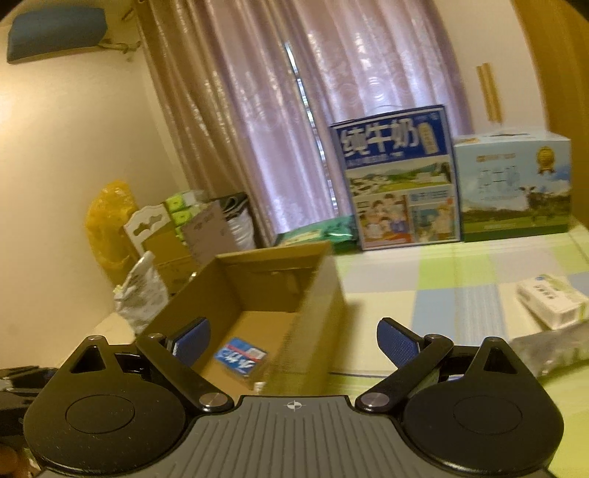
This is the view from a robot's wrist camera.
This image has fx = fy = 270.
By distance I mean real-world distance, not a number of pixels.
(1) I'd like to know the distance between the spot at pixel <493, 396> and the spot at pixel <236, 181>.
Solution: Measured in 3D, the distance from the spot at pixel <493, 396> to the spot at pixel <236, 181> is 183.2 centimetres.
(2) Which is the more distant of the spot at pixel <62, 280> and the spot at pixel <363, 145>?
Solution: Given the spot at pixel <62, 280> and the spot at pixel <363, 145>, the farther one from the lens is the spot at pixel <62, 280>.
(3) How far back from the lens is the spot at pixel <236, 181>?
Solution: The distance from the camera to the spot at pixel <236, 181> comes out to 175.4 centimetres.
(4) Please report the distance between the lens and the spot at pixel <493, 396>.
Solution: The range from the camera to the spot at pixel <493, 396> is 4.8 centimetres.
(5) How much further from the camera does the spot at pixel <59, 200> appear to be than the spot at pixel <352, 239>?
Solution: Seen from the camera, the spot at pixel <59, 200> lies further off than the spot at pixel <352, 239> by about 51.7 centimetres.
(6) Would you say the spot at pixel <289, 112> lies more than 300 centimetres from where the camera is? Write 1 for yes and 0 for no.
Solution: 0
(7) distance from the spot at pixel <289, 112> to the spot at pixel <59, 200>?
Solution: The spot at pixel <59, 200> lies at a distance from the spot at pixel <289, 112> of about 141.3 centimetres.
